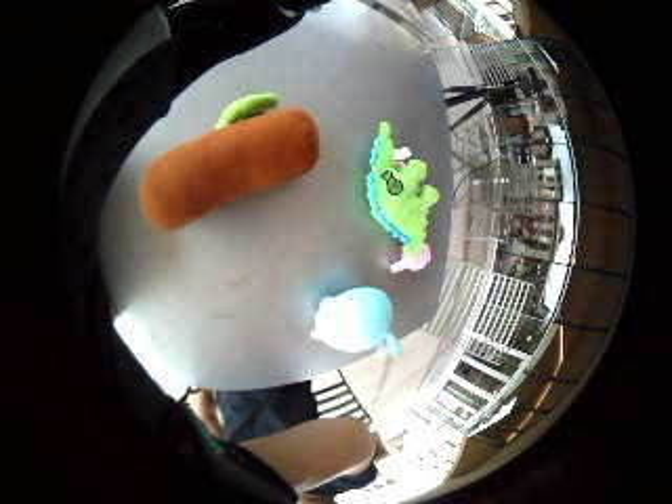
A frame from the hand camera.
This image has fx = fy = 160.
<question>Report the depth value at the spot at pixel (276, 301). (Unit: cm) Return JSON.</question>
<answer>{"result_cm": 21.7}</answer>
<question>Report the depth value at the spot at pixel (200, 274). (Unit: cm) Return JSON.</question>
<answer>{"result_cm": 15.4}</answer>
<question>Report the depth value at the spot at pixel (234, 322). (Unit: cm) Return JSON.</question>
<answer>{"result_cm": 18.5}</answer>
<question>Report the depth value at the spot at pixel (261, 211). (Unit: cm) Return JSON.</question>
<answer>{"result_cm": 18.4}</answer>
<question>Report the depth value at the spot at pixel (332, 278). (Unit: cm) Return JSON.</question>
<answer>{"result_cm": 26.4}</answer>
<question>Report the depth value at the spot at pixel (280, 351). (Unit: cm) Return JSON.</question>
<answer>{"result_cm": 23.5}</answer>
